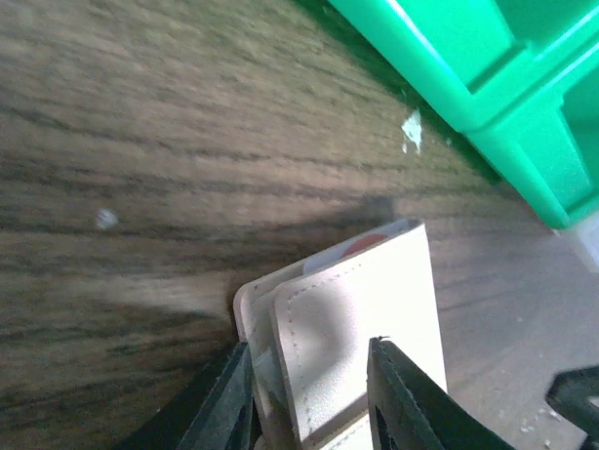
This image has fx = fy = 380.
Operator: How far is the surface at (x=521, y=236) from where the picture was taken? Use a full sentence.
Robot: The distance between the lens and the surface at (x=521, y=236) is 0.247 m.
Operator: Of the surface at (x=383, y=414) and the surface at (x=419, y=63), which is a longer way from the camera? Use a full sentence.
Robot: In terms of distance to the camera, between the surface at (x=383, y=414) and the surface at (x=419, y=63) the larger belongs to the surface at (x=419, y=63).
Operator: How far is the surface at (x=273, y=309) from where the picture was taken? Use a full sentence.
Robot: From the lens, the surface at (x=273, y=309) is about 0.088 m away.
